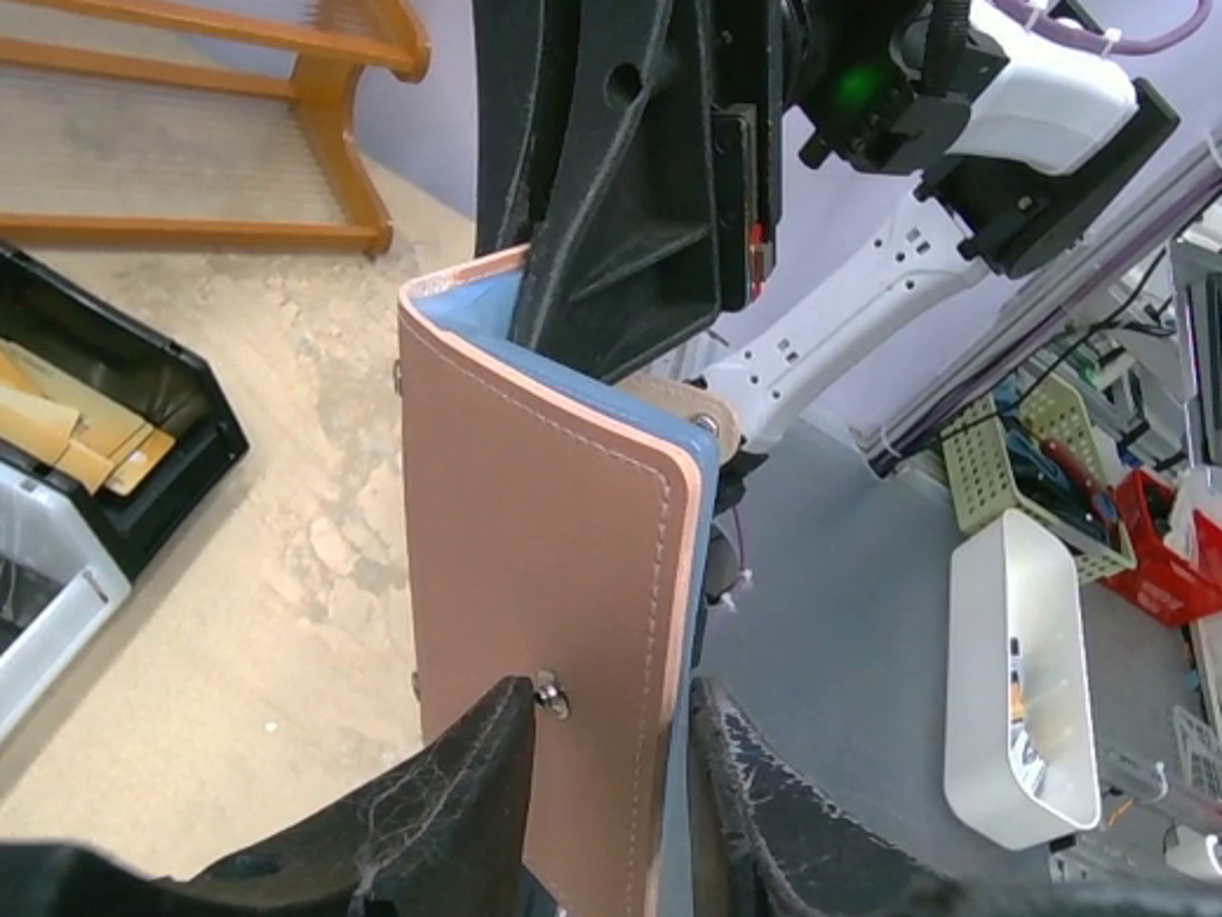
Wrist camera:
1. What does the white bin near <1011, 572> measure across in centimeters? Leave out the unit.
13.0
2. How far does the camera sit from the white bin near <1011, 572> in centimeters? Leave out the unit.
88.3
